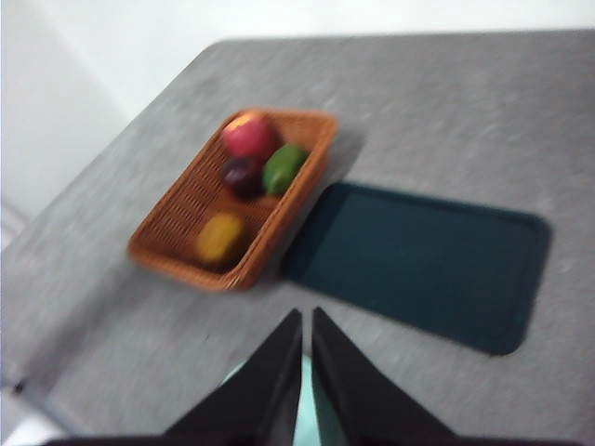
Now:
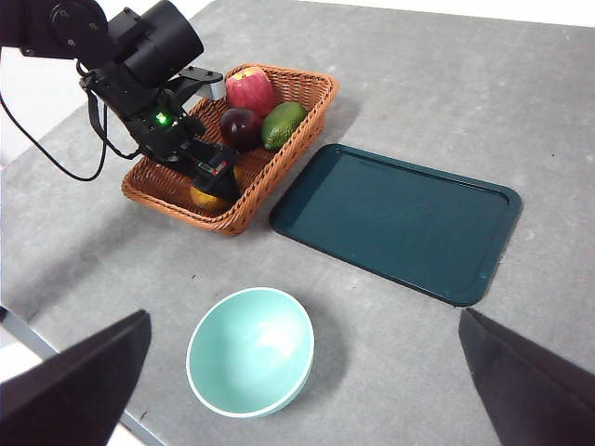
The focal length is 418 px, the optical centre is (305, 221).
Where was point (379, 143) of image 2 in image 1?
[388, 176]
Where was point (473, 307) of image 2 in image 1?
[512, 355]
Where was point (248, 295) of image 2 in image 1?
hidden
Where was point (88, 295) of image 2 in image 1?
[102, 368]
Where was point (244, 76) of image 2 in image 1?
[241, 123]
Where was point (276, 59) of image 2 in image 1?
[274, 99]
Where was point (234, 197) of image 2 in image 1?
[242, 249]
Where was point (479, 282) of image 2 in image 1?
[515, 325]
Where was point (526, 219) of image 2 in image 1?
[559, 248]
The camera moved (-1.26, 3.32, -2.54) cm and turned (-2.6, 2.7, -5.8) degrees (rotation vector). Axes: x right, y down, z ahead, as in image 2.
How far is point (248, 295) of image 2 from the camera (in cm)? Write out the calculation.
Same point in image 1: hidden, so can't triangulate
Estimated depth ≈ 42.3 cm
